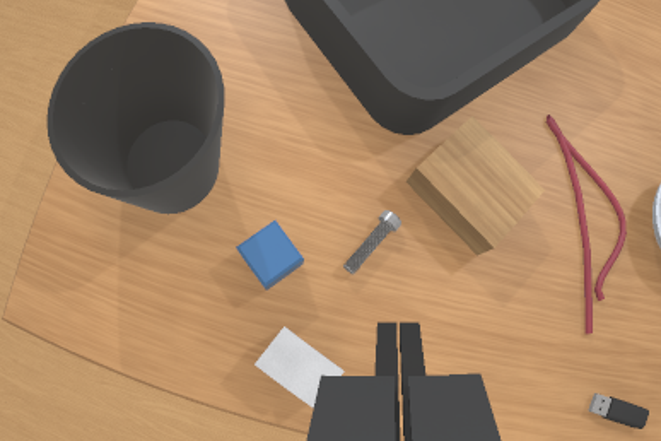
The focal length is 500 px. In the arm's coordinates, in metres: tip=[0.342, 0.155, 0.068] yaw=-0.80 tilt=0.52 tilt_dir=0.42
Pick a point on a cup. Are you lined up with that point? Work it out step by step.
Cup: pixel (140, 117)
Where the gripper would land: (345, 333)
Error right in the image: about -0.122 m
Error up in the image: about 0.110 m
Image right, in the arm's axes = (cos(yaw), sin(yaw)) = (cos(-0.80), sin(-0.80)) = (0.697, -0.717)
Image up, in the arm's axes = (-sin(yaw), cos(yaw)) = (0.717, 0.697)
Move = error right * image right + error up * image up = -0.122 * (0.697, -0.717) + 0.110 * (0.717, 0.697) = (-0.006, 0.164) m
Target = tip + move = (0.342, 0.155) + (-0.006, 0.164) = (0.336, 0.319) m
Distance to move = sqrt((-0.006)^2 + 0.164^2) = 0.164 m
Lined up (within 0.02 m)? 0.164 >= 0.02, so no
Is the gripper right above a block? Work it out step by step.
Block: pixel (296, 366)
Where the gripper would land: (345, 333)
Error right in the image: about -0.027 m
Error up in the image: about -0.017 m
Image right, in the arm's axes = (cos(yaw), sin(yaw)) = (cos(-0.80), sin(-0.80)) = (0.697, -0.717)
Image up, in the arm's axes = (-sin(yaw), cos(yaw)) = (0.717, 0.697)
Move = error right * image right + error up * image up = -0.027 * (0.697, -0.717) + (-0.017) * (0.717, 0.697) = (-0.031, 0.008) m
Target = tip + move = (0.342, 0.155) + (-0.031, 0.008) = (0.311, 0.163) m
Distance to move = sqrt((-0.031)^2 + 0.008^2) = 0.032 m
Lined up (within 0.02 m)? 0.032 >= 0.02, so no
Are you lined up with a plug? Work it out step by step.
Plug: pixel (619, 411)
Where the gripper would land: (345, 333)
Error right in the image: about 0.166 m
Error up in the image: about -0.059 m
Image right, in the arm's axes = (cos(yaw), sin(yaw)) = (cos(-0.80), sin(-0.80)) = (0.697, -0.717)
Image up, in the arm's axes = (-sin(yaw), cos(yaw)) = (0.717, 0.697)
Move = error right * image right + error up * image up = 0.166 * (0.697, -0.717) + (-0.059) * (0.717, 0.697) = (0.073, -0.160) m
Target = tip + move = (0.342, 0.155) + (0.073, -0.160) = (0.415, -0.005) m
Distance to move = sqrt(0.073^2 + (-0.160)^2) = 0.176 m
Lined up (within 0.02 m)? 0.176 >= 0.02, so no
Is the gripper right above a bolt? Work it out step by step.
Bolt: pixel (373, 240)
Where the gripper would land: (345, 333)
Error right in the image: about 0.013 m
Error up in the image: about 0.050 m
Image right, in the arm's axes = (cos(yaw), sin(yaw)) = (cos(-0.80), sin(-0.80)) = (0.697, -0.717)
Image up, in the arm's axes = (-sin(yaw), cos(yaw)) = (0.717, 0.697)
Move = error right * image right + error up * image up = 0.013 * (0.697, -0.717) + 0.050 * (0.717, 0.697) = (0.045, 0.026) m
Target = tip + move = (0.342, 0.155) + (0.045, 0.026) = (0.387, 0.181) m
Distance to move = sqrt(0.045^2 + 0.026^2) = 0.052 m
Lined up (within 0.02 m)? 0.052 >= 0.02, so no
